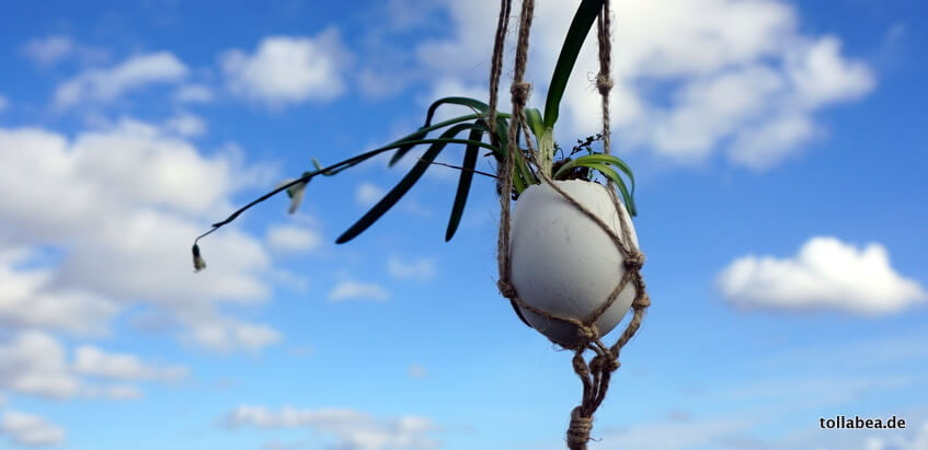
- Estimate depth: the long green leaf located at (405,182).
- The depth is 38.8 cm.
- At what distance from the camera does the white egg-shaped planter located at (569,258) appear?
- Roughly 33.4 cm from the viewpoint.
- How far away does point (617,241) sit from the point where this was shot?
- Estimated at 34.0 cm.
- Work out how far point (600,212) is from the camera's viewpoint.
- That's 34.4 cm.
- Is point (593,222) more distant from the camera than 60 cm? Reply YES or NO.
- NO.
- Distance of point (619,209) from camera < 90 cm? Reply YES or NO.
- YES.
